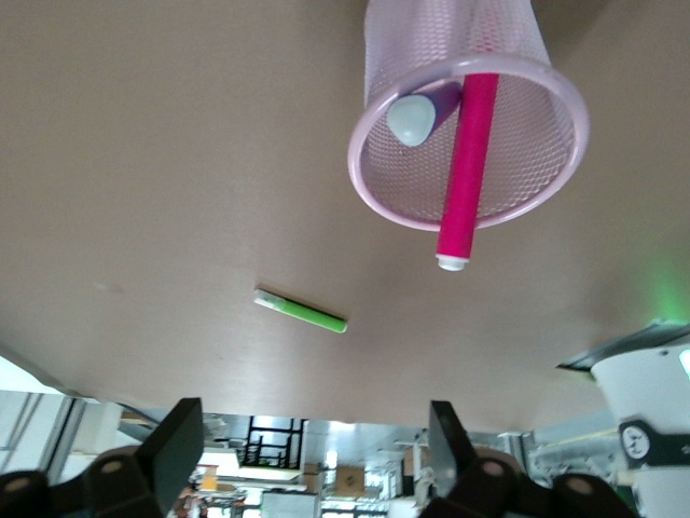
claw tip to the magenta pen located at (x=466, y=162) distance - 0.112 meters
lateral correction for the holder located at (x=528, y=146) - right 0.089 meters
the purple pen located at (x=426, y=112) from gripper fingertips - 0.117 meters
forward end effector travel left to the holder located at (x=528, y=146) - 0.026 meters
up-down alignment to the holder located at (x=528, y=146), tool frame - up 0.106 meters
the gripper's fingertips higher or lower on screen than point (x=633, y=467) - higher
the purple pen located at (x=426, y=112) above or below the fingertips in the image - above
